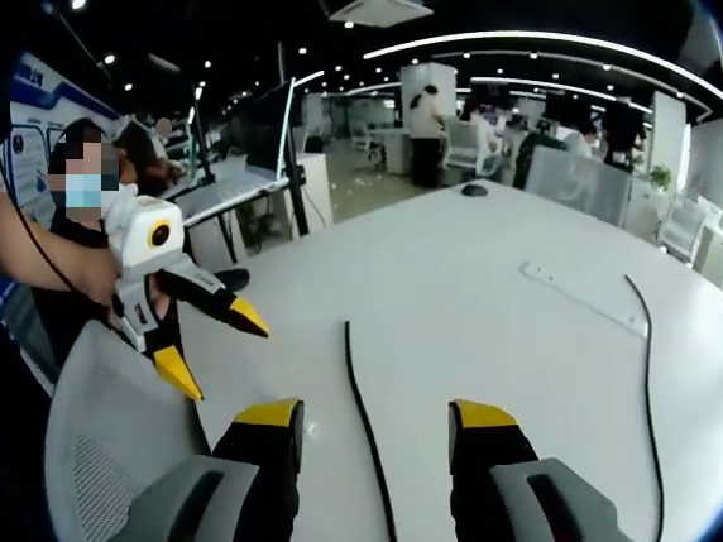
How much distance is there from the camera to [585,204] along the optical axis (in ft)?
2.354

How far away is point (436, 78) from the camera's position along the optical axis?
3.882 meters

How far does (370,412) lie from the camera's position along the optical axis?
263mm

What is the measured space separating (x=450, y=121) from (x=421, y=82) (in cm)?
249.5

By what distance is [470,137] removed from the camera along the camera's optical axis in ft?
7.670

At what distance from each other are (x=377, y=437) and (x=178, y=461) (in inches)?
9.26

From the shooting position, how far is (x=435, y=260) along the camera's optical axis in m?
0.514

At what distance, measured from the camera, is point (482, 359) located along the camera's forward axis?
30.4 centimetres

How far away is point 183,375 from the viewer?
171mm

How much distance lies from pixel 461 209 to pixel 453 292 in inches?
16.53

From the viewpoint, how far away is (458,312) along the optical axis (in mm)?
383

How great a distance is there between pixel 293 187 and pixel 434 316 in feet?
1.798

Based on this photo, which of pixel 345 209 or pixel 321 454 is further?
pixel 345 209

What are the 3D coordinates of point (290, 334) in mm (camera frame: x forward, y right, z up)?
(377, -105, -93)

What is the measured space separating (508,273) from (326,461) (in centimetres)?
43.9

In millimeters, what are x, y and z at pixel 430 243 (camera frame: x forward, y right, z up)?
(578, 153, 62)

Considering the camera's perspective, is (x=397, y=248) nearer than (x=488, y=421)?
No

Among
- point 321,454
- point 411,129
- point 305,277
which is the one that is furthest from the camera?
point 411,129

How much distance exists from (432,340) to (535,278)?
26.3cm

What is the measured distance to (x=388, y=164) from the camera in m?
3.907

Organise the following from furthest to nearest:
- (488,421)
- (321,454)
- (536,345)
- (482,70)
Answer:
(482,70), (536,345), (321,454), (488,421)

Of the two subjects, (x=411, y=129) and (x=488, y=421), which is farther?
(x=411, y=129)

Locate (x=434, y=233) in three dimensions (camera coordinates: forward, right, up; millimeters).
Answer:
(618, 173, 91)
